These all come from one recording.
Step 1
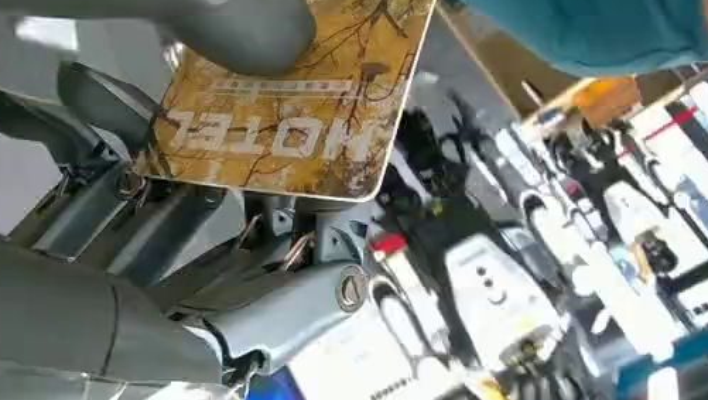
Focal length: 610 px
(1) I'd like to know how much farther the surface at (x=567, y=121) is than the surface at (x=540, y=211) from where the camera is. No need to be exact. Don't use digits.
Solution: forty-two centimetres
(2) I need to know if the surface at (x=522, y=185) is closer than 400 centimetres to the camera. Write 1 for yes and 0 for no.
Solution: 1
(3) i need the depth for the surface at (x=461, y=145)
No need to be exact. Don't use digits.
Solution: two hundred twenty-two centimetres
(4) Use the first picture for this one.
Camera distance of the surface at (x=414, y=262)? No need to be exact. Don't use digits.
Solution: two hundred thirteen centimetres
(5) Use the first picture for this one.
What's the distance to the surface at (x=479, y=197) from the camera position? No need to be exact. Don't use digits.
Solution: two hundred twenty centimetres
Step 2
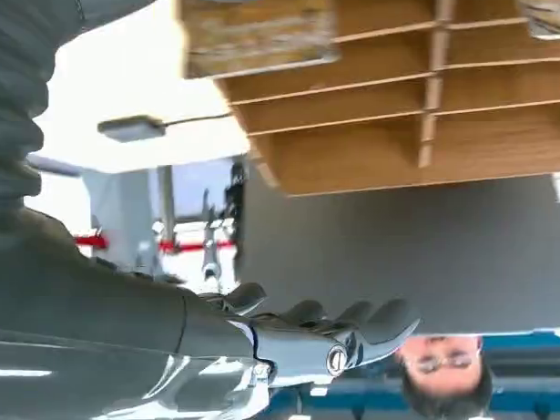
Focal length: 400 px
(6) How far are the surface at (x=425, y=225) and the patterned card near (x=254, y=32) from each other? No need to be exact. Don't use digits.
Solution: twenty-two centimetres
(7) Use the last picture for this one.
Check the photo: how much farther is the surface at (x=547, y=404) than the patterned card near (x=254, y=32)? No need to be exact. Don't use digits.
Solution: three hundred ten centimetres
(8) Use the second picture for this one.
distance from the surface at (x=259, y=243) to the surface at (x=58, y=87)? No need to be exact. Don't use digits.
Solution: twenty-five centimetres
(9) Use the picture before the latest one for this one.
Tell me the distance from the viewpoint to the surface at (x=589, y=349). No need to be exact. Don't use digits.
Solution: five hundred twenty-three centimetres
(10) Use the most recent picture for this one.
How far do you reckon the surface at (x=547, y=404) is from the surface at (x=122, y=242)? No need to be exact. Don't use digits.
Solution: three hundred seventy-four centimetres
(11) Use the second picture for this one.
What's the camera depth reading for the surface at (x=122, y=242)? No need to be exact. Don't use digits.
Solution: one hundred fifty-five centimetres
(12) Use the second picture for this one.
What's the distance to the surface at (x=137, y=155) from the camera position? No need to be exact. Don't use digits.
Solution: sixty-eight centimetres
